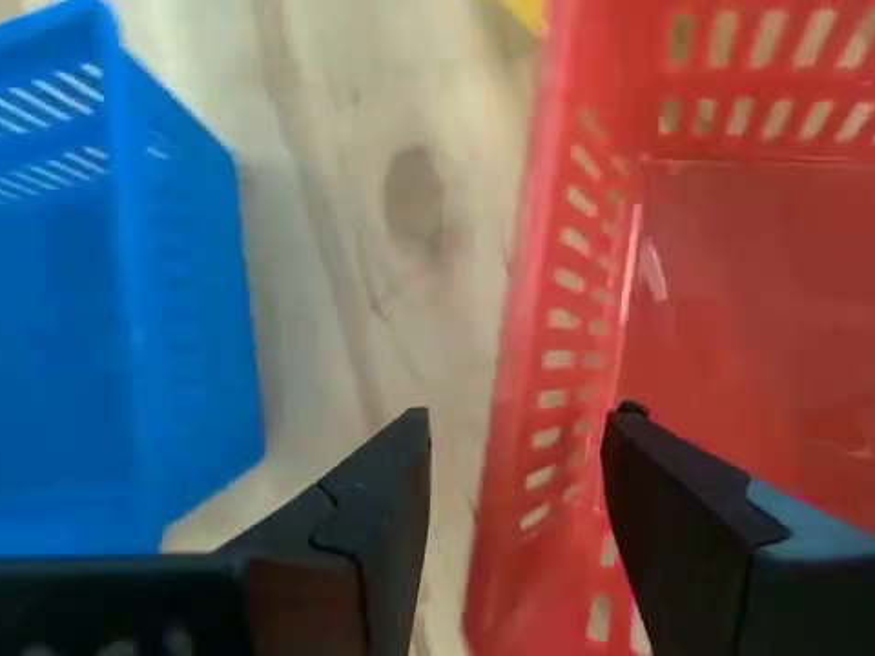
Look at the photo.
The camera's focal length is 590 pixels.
The lateral and vertical move bringing the gripper in line with the blue basket at (35, 290) is 14.4 cm left and 0.3 cm up.
